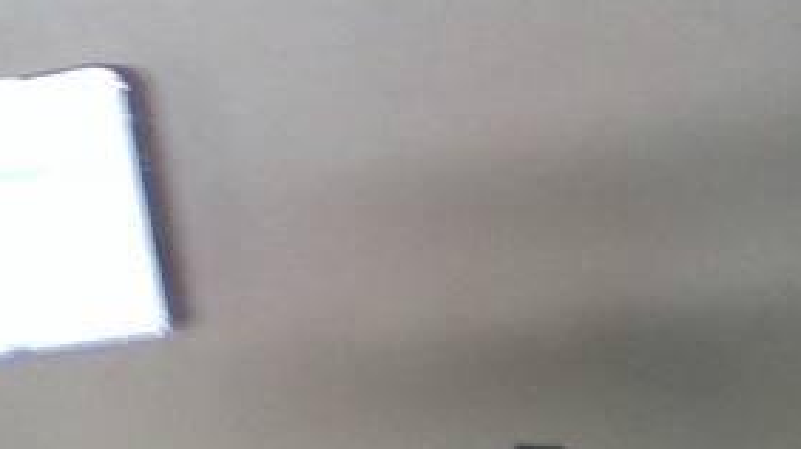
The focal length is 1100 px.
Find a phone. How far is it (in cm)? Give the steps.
Position in the image: (21, 166)
Edges: (9, 77), (55, 349)
Size in pixels = √((55 - 9)² + (349 - 77)²) = 276 px
Real size ≈ 9.1 cm
Distance from the camera = focal length × real size / size in pixels = 1100 × 9.1 / 276 = 36.3 cm
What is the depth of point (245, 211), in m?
0.35
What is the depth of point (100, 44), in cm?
35.7
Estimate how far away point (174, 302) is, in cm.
35.9
